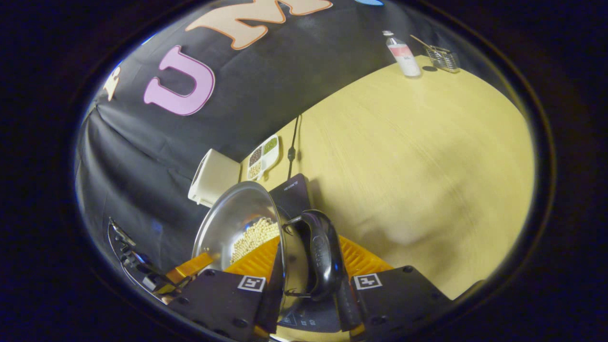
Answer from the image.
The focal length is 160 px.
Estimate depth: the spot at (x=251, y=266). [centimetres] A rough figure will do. About 8 cm from the camera.
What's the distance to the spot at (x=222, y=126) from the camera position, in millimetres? Roughly 461 mm.
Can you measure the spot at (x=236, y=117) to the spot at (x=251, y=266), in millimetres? Best guess: 507 mm.
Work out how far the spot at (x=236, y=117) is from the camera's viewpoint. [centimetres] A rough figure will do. Estimated at 46 cm.
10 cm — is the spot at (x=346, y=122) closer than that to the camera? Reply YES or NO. NO
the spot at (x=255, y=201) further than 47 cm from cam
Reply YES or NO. NO
